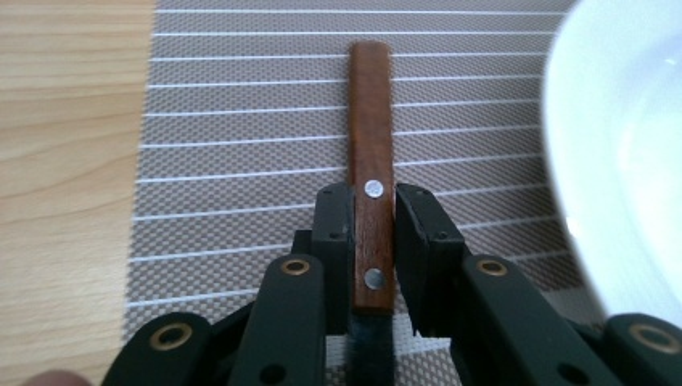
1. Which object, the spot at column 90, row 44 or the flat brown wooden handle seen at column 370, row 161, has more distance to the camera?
The spot at column 90, row 44
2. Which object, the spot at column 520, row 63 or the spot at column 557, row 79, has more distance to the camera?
The spot at column 520, row 63
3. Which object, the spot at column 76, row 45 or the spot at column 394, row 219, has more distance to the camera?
The spot at column 76, row 45
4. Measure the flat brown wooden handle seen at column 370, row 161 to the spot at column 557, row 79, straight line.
0.060 m
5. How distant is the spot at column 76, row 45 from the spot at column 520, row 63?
0.181 m
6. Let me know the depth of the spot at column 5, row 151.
0.112 m
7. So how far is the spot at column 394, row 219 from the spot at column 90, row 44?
0.133 m
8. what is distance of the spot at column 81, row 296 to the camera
0.098 m
